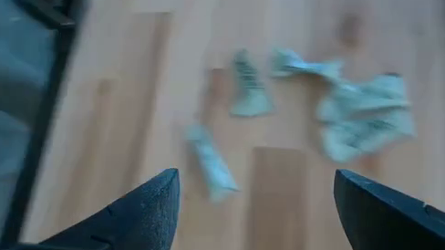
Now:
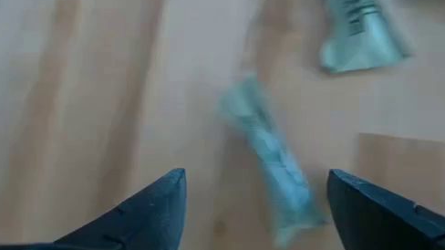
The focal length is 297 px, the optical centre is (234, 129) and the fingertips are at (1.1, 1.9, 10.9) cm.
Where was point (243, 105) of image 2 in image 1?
[197, 134]
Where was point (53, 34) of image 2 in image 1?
[97, 101]
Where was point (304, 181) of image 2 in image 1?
[227, 170]
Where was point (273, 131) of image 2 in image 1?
[210, 146]
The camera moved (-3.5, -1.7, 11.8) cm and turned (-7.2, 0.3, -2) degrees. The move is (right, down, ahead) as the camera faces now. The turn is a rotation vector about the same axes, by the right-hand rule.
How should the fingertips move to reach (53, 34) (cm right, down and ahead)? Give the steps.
Match in image 1: (97, 101)
Lens distortion: small
With the camera's turn undone = (97, 101) rotated by (7.2, -0.3, 2) degrees = (94, 58)
Shift in x = 94 − 53 = 41 px
Pixels from centre = 94 − 234 = -140 px
Depth = (focal length × move right − pixels from centre × move ahead) / shift = (297 × (-3.5) − (-140) × 11.8) / 41 = (-1039.5 − (-1652)) / 41 = 612.5 / 41 = 14.9 cm
Right of the camera ≈ -9.2 cm
Down from the camera ≈ -4.9 cm
Offset = (right, down, depth) − fingertips = (-9.2, -4.9, 14.9) − (1.1, 1.9, 10.9) = (-10.3, -6.8, 4.0) cm
Between the fingers? no
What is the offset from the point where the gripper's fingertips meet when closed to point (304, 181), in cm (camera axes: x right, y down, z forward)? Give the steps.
Match in image 1: (227, 170)
Lens distortion: small
With the camera's turn undone = (227, 170) rotated by (7.2, -0.3, 2) degrees = (225, 132)
Shift in x = 225 − 304 = -79 px
Pixels from centre = 225 − 234 = -9 px
Depth = (focal length × move right − pixels from centre × move ahead) / shift = (297 × (-3.5) − (-9) × 11.8) / (-79) = (-1039.5 − (-106.2)) / (-79) = -933.3 / (-79) = 11.8 cm
Right of the camera = (x − centre x) × depth / focal length = (304 − 234) × 11.8 / 297 = 2.8 cm
Down from the camera = (y − centre y) × depth / focal length = (181 − 129) × 11.8 / 297 = 2.1 cm
Offset = (right, down, depth) − fingertips = (2.8, 2.1, 11.8) − (1.1, 1.9, 10.9) = (1.7, 0.2, 0.9) cm
Between the fingers? maybe
